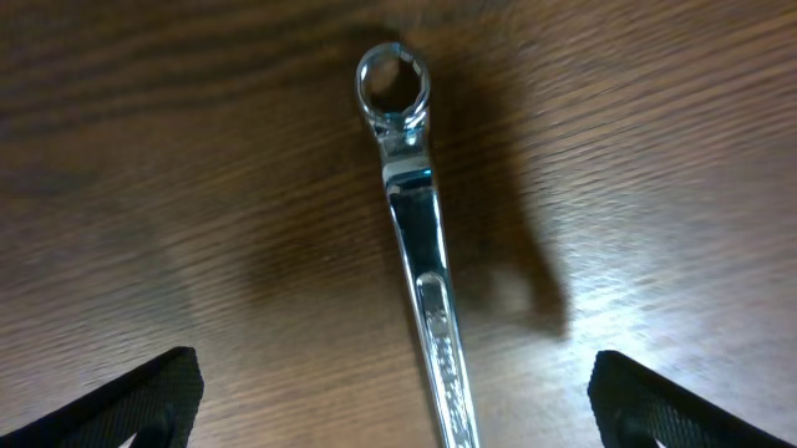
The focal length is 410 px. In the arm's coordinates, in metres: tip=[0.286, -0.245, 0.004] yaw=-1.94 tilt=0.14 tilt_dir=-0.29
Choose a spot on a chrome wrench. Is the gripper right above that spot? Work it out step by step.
Chrome wrench: pixel (417, 250)
Going straight down, the gripper lands at: (395, 335)
Offset right in the picture: about 0.006 m
Offset up in the picture: about 0.025 m
Picture right, in the arm's axes = (cos(yaw), sin(yaw)) = (cos(-1.94), sin(-1.94)) = (-0.361, -0.933)
Picture up, in the arm's axes = (-sin(yaw), cos(yaw)) = (0.933, -0.361)
Move = offset right * picture right + offset up * picture up = 0.006 * (-0.361, -0.933) + 0.025 * (0.933, -0.361) = (0.021, -0.015) m
Goal = tip + move = (0.286, -0.245) + (0.021, -0.015) = (0.307, -0.260) m
Distance to move = sqrt(0.021^2 + (-0.015)^2) = 0.026 m
Lined up (within 0.02 m)? 0.026 >= 0.02, so no
